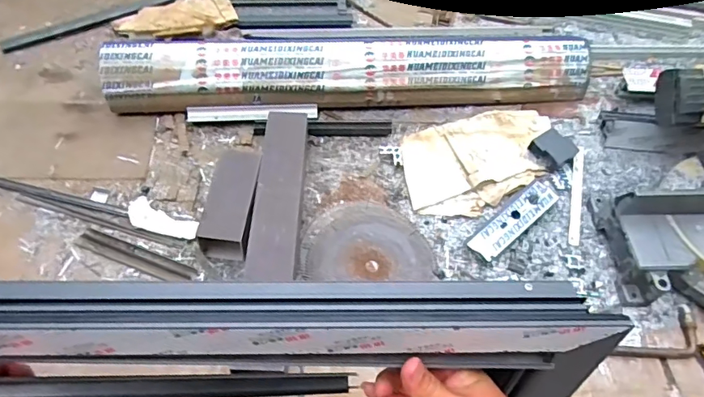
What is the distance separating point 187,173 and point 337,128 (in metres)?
0.331

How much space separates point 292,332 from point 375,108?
0.813m

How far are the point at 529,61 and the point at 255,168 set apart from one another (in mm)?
642

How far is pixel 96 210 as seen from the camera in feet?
3.171

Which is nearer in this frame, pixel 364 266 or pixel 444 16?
pixel 364 266

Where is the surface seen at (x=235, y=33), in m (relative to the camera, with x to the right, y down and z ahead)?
(-0.290, -0.408, 1.248)

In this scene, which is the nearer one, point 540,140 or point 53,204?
point 53,204

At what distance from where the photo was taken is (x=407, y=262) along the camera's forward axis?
3.063 feet

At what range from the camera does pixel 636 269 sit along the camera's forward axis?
85.9cm

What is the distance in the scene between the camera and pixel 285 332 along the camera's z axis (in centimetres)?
38.8

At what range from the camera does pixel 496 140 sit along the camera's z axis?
1089 millimetres

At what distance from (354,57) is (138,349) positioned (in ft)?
2.694

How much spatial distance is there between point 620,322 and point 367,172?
0.713 m

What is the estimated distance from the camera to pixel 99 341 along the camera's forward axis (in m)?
0.391

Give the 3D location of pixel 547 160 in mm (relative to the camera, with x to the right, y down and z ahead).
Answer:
(410, -81, 1055)

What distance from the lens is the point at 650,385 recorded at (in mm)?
813

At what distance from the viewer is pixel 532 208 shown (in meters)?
0.977

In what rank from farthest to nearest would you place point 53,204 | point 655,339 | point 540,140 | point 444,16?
1. point 444,16
2. point 540,140
3. point 53,204
4. point 655,339

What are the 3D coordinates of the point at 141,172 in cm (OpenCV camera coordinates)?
(-42.3, -5.1, 101.1)

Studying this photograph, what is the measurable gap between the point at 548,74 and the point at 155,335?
1006mm

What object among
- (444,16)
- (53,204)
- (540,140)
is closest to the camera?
(53,204)

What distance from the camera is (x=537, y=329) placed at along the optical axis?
1.294 ft

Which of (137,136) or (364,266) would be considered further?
(137,136)
